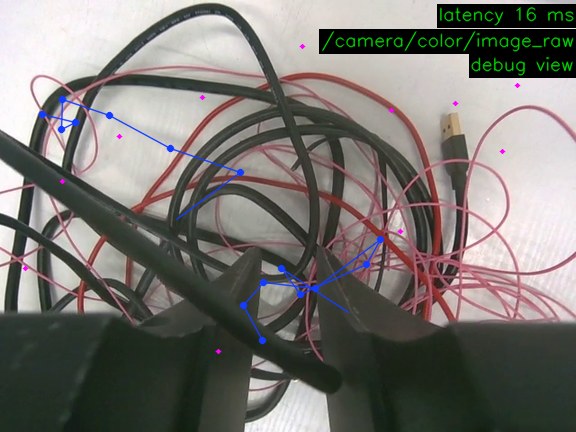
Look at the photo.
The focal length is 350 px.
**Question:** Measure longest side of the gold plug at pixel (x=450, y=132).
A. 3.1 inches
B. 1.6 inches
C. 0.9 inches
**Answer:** B. 1.6 inches

